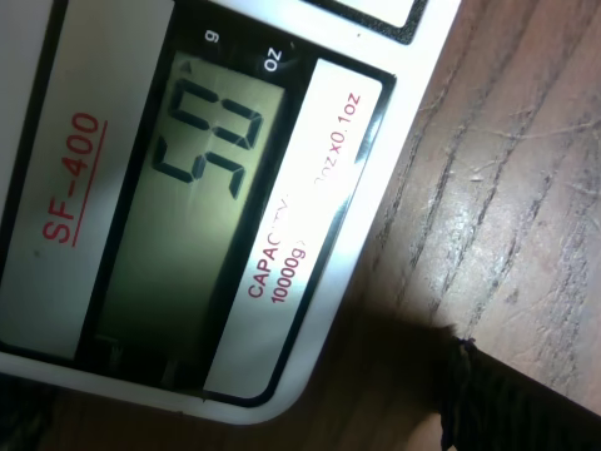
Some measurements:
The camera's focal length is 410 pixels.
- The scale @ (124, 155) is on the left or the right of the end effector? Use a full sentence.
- To reach the scale @ (124, 155), the hand has to go left.
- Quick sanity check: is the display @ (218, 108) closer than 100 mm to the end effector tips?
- Yes.
